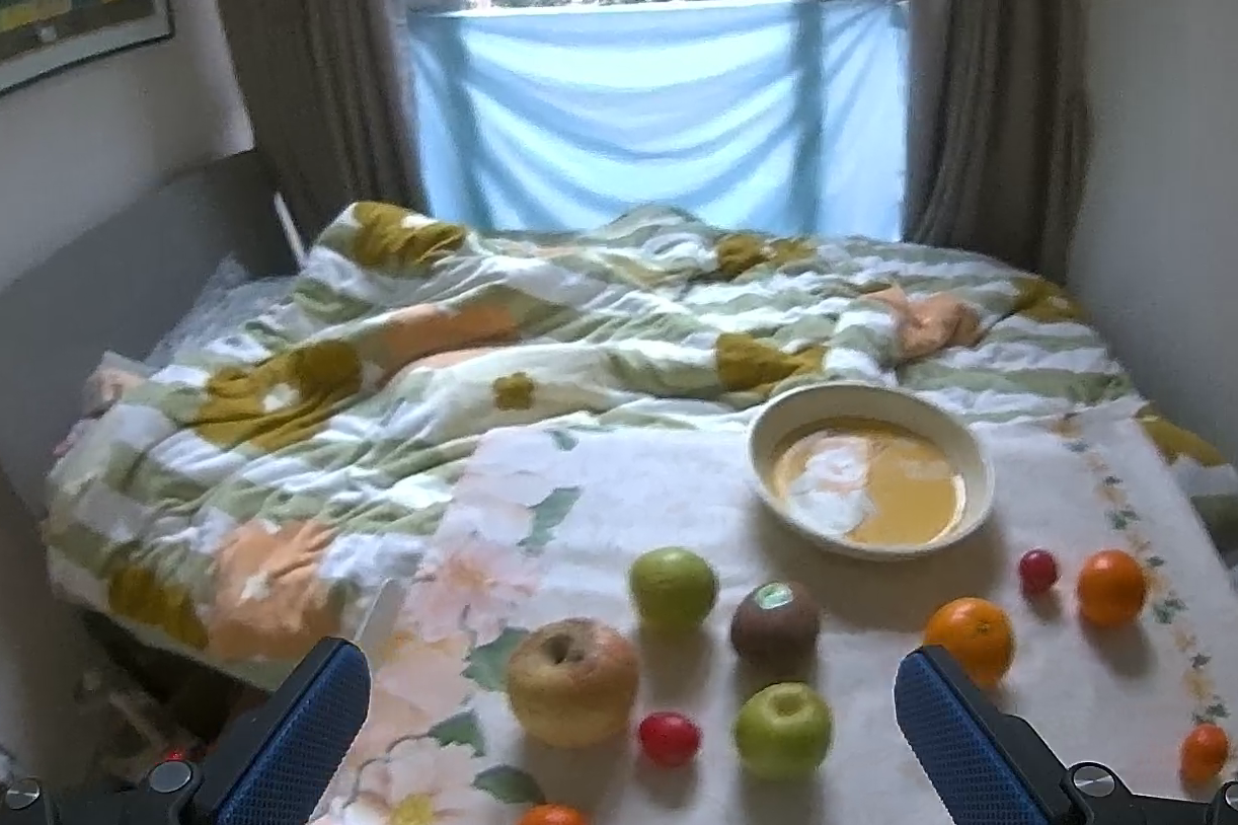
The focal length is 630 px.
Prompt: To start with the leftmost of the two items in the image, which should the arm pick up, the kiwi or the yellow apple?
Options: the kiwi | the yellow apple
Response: the yellow apple

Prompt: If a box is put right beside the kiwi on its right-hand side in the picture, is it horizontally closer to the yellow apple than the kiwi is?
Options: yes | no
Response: no

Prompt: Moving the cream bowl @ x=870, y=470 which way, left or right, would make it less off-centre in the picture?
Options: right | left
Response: left

